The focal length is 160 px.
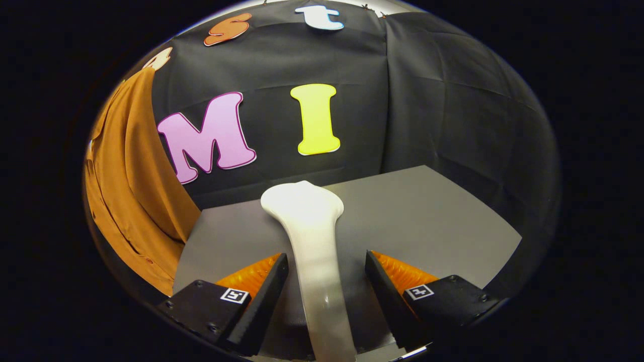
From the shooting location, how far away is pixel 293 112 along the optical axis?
54.0cm

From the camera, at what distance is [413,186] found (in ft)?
0.883

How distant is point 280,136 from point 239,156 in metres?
0.176

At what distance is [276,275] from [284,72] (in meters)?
0.655

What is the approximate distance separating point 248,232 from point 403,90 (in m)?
0.807

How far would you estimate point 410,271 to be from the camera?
0.096 meters

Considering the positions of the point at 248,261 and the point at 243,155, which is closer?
the point at 248,261

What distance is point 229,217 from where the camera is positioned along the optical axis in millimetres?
240

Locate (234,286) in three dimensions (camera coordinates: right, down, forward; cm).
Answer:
(-6.0, 7.5, 7.7)

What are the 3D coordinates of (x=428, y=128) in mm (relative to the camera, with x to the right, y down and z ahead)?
(440, -293, 564)

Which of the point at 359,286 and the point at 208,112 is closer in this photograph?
the point at 359,286

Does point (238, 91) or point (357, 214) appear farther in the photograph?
point (238, 91)

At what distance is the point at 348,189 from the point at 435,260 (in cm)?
18.3

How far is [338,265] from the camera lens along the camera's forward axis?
16.1 centimetres

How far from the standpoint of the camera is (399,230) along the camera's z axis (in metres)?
0.194

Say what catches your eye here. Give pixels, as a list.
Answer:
- white garment steamer (314, 252)

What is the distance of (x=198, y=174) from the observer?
0.499m

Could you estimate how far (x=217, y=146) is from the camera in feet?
1.578
